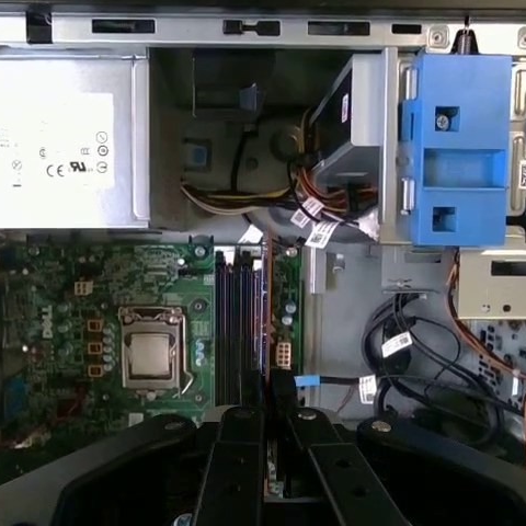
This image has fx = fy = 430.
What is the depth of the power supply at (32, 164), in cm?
19.2
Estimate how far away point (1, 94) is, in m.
0.194
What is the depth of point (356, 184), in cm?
33.0
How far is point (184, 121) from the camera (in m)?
0.345
